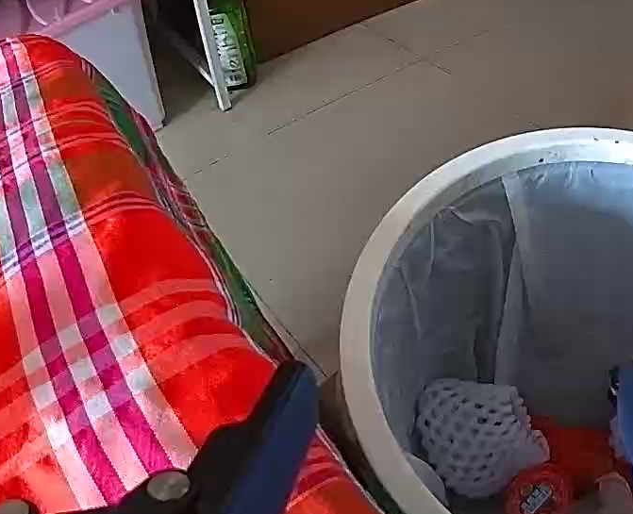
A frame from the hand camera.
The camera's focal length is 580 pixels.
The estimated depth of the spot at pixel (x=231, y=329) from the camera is 198 mm.
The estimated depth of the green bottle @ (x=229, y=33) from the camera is 1082 mm.
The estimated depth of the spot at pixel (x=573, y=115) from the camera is 1016 mm.
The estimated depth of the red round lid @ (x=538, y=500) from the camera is 309 mm.
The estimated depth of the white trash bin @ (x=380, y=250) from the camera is 251 mm.
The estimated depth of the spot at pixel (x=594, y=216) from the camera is 297 mm.
